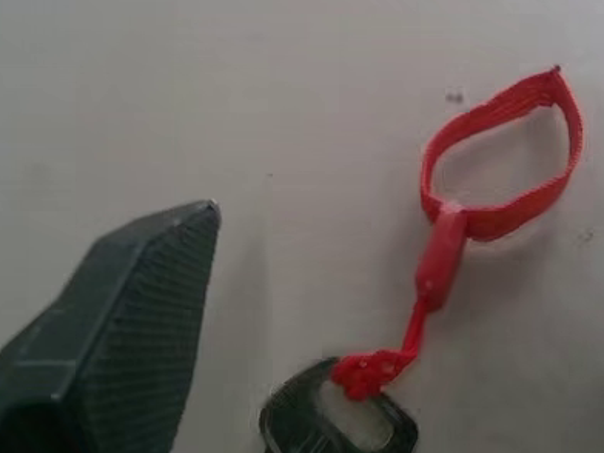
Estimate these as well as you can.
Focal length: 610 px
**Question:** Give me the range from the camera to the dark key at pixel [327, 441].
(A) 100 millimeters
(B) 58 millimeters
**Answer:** (A) 100 millimeters

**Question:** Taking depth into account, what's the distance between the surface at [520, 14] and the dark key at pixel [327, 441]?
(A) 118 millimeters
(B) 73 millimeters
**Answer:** (A) 118 millimeters

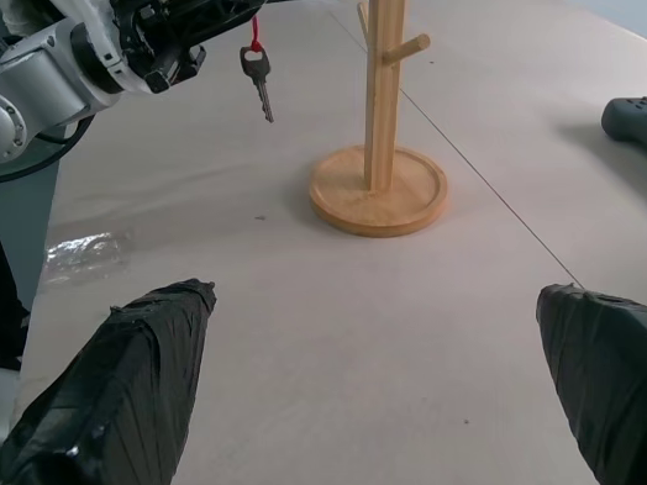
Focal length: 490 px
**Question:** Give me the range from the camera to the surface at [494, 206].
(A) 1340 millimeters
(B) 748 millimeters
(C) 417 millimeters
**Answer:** (C) 417 millimeters

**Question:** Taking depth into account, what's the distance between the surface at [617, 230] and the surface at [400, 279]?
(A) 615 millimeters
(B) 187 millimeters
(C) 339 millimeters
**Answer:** (B) 187 millimeters

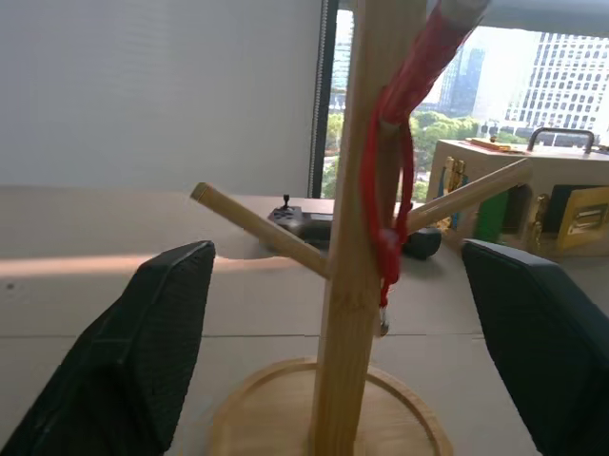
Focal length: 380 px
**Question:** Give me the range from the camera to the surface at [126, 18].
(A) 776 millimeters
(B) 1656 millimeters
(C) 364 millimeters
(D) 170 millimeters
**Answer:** (A) 776 millimeters

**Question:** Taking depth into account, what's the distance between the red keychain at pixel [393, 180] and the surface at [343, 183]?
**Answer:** 19 millimeters

